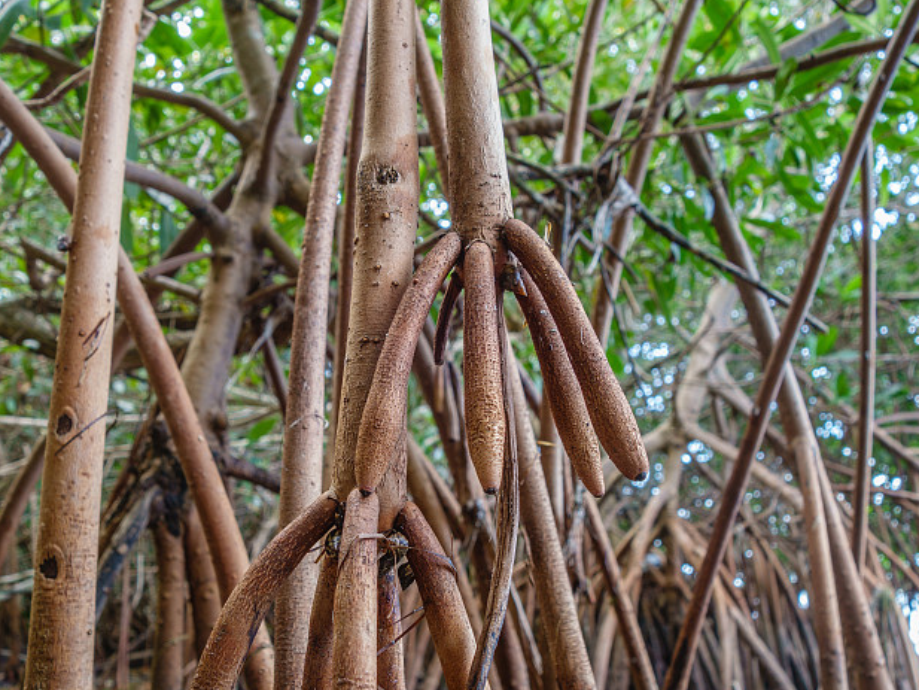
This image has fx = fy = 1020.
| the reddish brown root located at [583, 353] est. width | 0.019 m. |
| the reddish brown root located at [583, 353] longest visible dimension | 0.168 m. |
